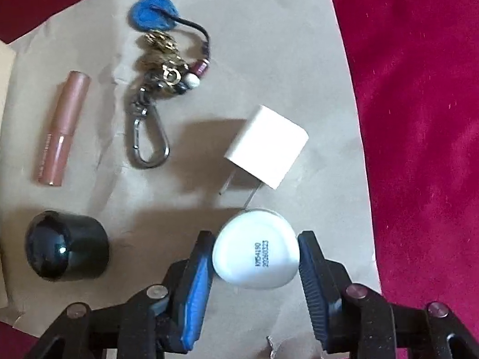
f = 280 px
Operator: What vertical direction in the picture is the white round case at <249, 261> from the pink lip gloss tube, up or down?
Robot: down
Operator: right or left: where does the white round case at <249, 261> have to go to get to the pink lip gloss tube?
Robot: left
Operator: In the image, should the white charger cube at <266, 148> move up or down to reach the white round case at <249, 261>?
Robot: down
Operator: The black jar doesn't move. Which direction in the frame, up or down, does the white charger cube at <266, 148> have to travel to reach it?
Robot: down
